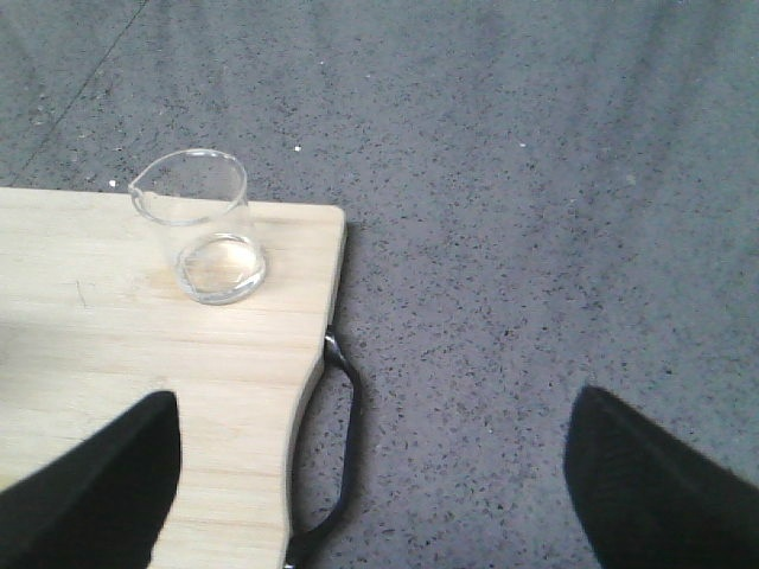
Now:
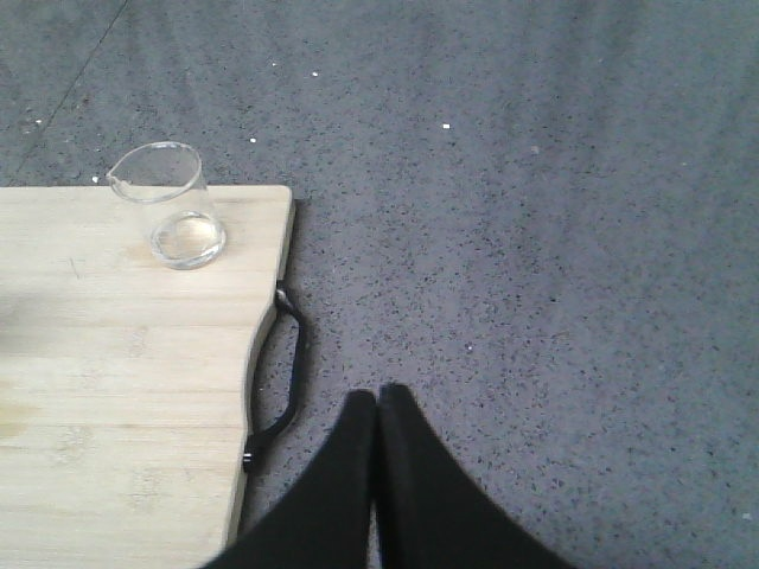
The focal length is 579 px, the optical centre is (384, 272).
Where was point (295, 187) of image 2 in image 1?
[347, 208]
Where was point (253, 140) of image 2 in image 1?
[297, 148]
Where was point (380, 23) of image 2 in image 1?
[441, 23]
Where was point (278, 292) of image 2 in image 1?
[327, 340]
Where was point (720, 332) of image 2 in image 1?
out of view
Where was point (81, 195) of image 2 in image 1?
[95, 203]
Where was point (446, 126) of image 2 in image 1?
[522, 145]
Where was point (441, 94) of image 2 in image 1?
[515, 107]
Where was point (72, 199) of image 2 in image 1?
[85, 208]
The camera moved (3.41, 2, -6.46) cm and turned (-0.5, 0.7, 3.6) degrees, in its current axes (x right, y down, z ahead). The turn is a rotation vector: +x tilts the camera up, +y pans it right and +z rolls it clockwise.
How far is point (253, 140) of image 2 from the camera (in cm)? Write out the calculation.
Same point in image 1: (297, 148)
Lens distortion: small
With the camera's turn undone = (297, 148) rotated by (0.5, -0.7, -3.6) degrees = (282, 148)
Disparity in x = 282 - 253 = 29 px
Pixels from centre = 282 - 384 = -102 px
Depth = (focal length · move right - pixels from centre · move ahead) / disparity = (579 · 3.41 - (-102) · (-6.46)) / 29 = (1974.39 - 658.92) / 29 = 1315.47 / 29 = 45.4 cm
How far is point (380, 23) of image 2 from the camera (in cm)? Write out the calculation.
Same point in image 1: (441, 23)
Lens distortion: small
With the camera's turn undone = (441, 23) rotated by (0.5, -0.7, -3.6) degrees = (418, 14)
Disparity in x = 418 - 380 = 38 px
Pixels from centre = 418 - 384 = 34 px
Depth = (focal length · move right - pixels from centre · move ahead) / disparity = (579 · 3.41 - 34 · (-6.46)) / 38 = (1974.39 - (-219.64)) / 38 = 2194.03 / 38 = 57.7 cm
